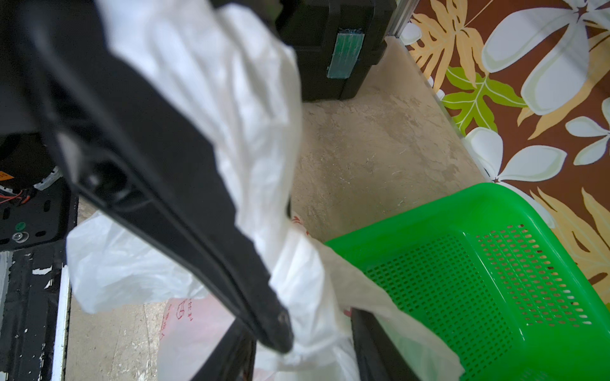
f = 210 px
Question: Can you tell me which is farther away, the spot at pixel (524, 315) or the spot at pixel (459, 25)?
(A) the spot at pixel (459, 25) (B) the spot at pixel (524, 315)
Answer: (A)

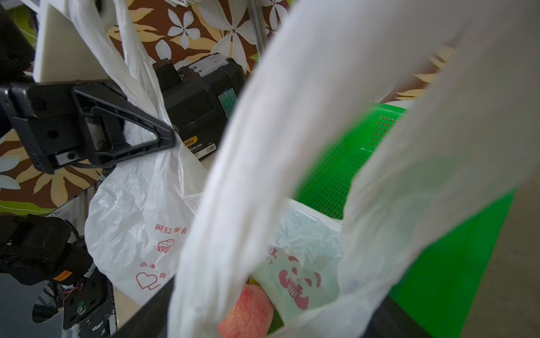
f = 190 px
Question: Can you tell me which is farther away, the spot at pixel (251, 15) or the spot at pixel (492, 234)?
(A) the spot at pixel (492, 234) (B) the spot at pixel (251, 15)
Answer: (B)

